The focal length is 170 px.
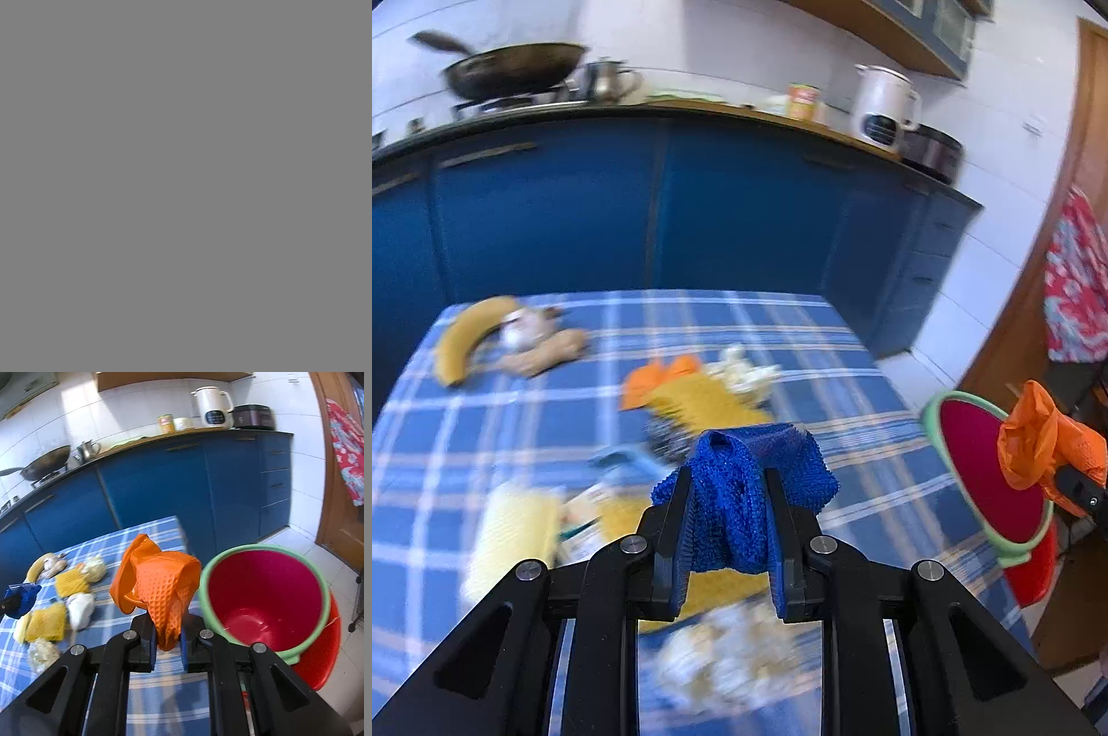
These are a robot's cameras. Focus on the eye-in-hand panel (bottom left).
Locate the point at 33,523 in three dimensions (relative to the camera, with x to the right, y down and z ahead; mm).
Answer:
(-627, -137, 519)

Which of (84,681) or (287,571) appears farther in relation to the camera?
(287,571)

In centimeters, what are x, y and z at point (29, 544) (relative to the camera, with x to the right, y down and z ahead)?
(-67.8, -4.7, 54.5)

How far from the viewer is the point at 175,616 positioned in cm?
9.1

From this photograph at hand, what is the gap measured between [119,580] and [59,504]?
662mm

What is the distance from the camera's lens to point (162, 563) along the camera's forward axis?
10.1 cm

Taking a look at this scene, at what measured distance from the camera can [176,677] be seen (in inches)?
6.36

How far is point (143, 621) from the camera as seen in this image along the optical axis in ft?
0.289

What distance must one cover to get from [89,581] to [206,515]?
693 mm

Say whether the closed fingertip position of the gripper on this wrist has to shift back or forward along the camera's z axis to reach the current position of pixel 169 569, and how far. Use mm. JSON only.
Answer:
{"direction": "back", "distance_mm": 31}

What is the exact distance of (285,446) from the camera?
85.6cm

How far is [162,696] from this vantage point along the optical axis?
142mm

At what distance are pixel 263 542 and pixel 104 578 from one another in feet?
3.759

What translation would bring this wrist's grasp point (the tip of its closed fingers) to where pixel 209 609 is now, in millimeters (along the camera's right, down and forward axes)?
(51, 41, 113)

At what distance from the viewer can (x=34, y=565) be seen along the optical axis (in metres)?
0.400

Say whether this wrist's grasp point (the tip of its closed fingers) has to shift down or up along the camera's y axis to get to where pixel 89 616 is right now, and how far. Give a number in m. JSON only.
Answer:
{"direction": "down", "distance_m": 0.061}

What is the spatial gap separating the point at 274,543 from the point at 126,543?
1.106 m

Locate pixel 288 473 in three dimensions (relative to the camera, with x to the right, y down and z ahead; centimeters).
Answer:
(79.2, -58.3, 98.3)

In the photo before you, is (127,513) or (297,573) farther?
(127,513)

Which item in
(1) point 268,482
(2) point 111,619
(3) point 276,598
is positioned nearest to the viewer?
(2) point 111,619

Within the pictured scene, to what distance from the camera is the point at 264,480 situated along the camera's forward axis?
0.924m

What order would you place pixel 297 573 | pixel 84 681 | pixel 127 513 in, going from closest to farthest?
pixel 84 681 → pixel 297 573 → pixel 127 513

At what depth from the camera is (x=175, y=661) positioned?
179 millimetres

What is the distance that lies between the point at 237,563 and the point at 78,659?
35.4cm

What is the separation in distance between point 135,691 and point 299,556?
14.50 inches

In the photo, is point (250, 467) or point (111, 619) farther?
point (250, 467)

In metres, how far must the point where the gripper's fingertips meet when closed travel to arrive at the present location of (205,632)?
0.056
